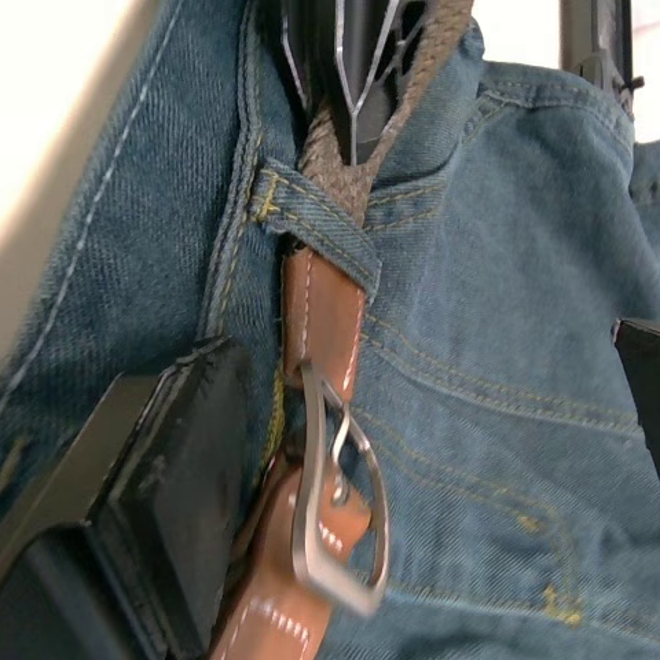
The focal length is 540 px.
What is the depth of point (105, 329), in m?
0.087
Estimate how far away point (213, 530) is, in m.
0.074
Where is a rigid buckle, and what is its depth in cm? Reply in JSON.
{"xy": [318, 569], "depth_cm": 9.1}
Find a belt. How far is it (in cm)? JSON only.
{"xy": [300, 535], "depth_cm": 9.0}
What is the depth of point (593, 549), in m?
0.199
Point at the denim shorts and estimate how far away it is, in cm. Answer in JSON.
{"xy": [520, 230], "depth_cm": 21.6}
